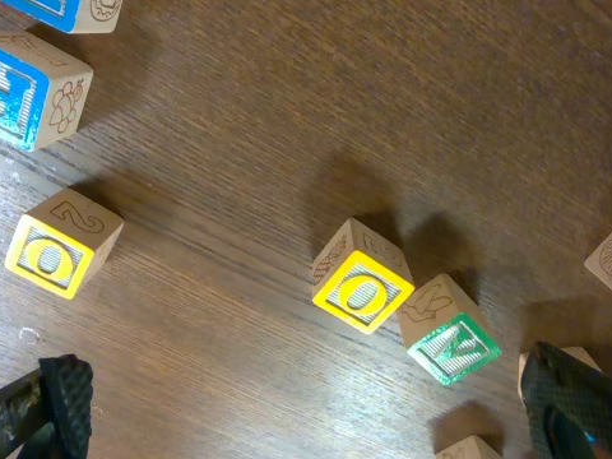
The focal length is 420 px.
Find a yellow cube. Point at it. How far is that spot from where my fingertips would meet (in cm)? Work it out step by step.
Where the fingertips would meet: at (289, 376), depth ≈ 9.5 cm
Yellow cube: at (68, 231), depth ≈ 16.4 cm
Forward = object depth - fingertip depth = 16.4 - 9.5 = 6.9 cm
Right of the fingertips ≈ -8.9 cm
Down from the fingertips ≈ -3.3 cm
Straight-line distance = √(forward² + right² + down²) = √(6.9² + (-8.9)² + (-3.3)²) = 11.7 cm
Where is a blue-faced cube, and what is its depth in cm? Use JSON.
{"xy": [61, 18], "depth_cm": 12.7}
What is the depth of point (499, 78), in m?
0.15
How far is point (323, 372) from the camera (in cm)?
22.5
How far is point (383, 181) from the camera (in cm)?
17.5
